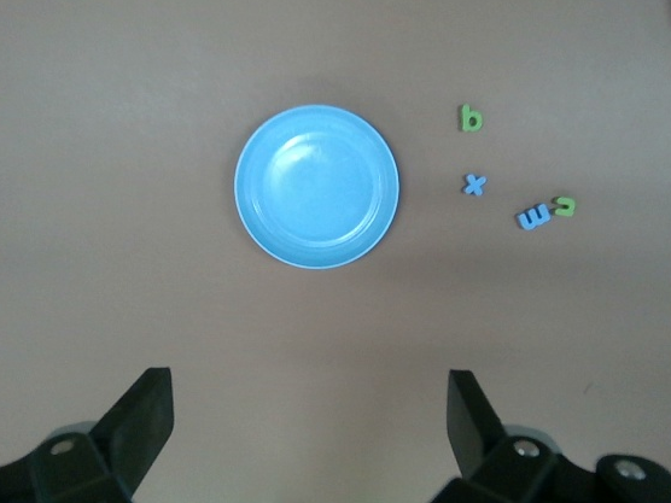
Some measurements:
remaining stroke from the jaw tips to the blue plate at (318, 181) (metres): 0.43
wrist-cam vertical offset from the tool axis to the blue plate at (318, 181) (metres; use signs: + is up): 0.07
